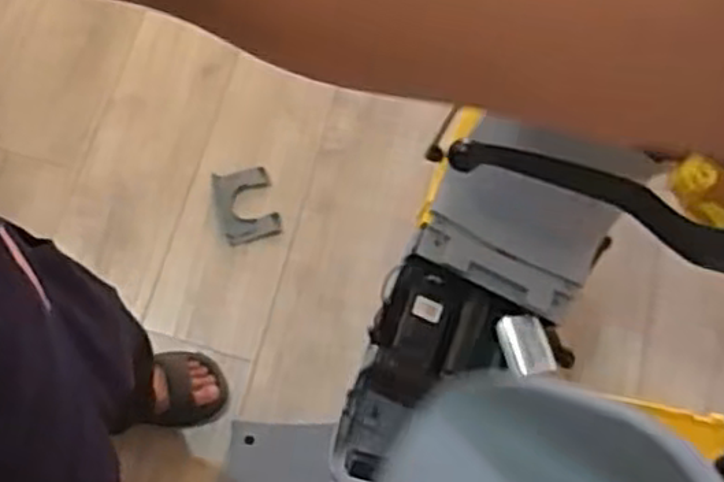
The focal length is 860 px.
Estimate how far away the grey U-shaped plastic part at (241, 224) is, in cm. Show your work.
Opposite edges: (240, 169), (252, 242)
Real span: about 12.9 cm
Apparent span = sqrt((252 - 240)^2 + (242 - 169)^2) = 74 px
Depth = focal length * real span / apparent span = 860 * 12.9 / 74 = 149.9 cm
